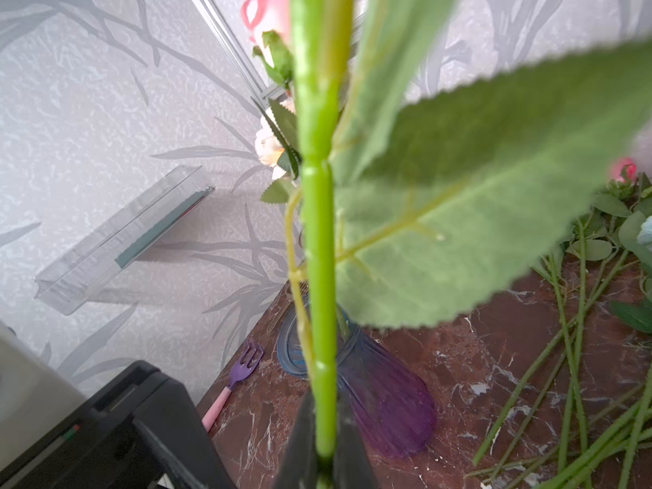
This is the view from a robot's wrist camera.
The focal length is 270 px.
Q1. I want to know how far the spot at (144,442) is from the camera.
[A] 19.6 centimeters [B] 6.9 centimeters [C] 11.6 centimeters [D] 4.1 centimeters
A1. [C] 11.6 centimeters

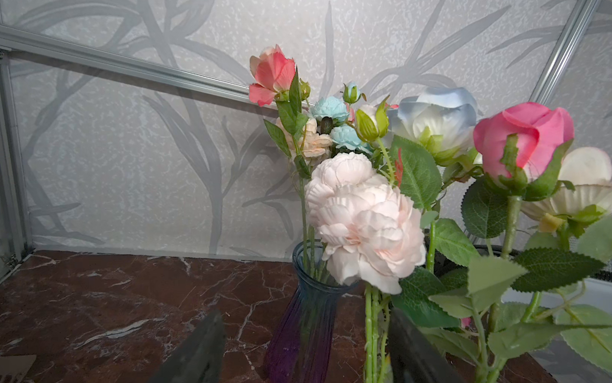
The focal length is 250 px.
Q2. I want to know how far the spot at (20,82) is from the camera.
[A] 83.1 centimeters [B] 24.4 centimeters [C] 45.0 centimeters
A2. [C] 45.0 centimeters

